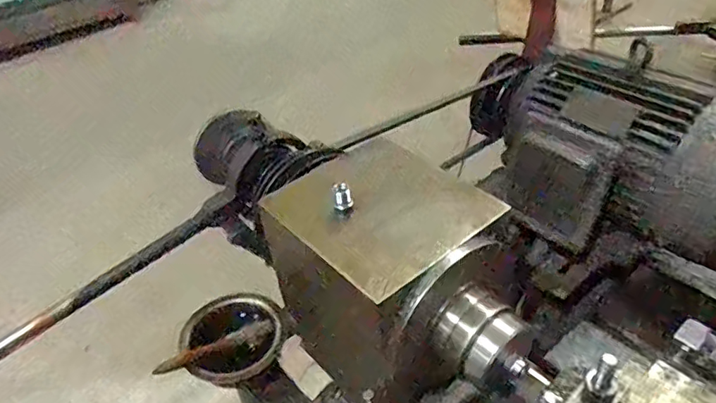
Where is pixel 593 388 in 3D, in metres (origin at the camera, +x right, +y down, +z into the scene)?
(0.166, 0.132, 0.377)

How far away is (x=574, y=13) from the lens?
86.9 centimetres

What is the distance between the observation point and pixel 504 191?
65.8 centimetres

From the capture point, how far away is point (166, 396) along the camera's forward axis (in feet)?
4.774

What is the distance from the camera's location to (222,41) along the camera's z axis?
734 mm

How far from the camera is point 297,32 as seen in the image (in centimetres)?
90.3

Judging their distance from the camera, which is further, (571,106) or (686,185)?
(571,106)

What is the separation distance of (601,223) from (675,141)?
0.381ft

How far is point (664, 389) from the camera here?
1.516 ft

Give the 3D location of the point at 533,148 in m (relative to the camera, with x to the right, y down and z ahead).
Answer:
(0.207, -0.063, 0.634)

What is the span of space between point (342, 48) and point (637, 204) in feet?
1.994

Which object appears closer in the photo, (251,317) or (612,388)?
(612,388)

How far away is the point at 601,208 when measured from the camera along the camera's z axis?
60.3cm

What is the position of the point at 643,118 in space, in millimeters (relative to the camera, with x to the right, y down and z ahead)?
(320, -94, 602)

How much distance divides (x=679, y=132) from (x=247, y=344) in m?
0.571

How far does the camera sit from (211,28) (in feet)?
2.324

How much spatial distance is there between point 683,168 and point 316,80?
63.7 cm

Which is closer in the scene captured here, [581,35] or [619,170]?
[619,170]

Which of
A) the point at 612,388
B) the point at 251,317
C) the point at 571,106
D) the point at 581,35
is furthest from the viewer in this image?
the point at 581,35

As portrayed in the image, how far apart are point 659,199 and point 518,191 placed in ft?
0.493

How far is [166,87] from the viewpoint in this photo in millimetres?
711

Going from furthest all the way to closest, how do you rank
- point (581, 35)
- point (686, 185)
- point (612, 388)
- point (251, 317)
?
point (581, 35) > point (251, 317) > point (686, 185) > point (612, 388)

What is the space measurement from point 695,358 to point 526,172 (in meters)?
0.264
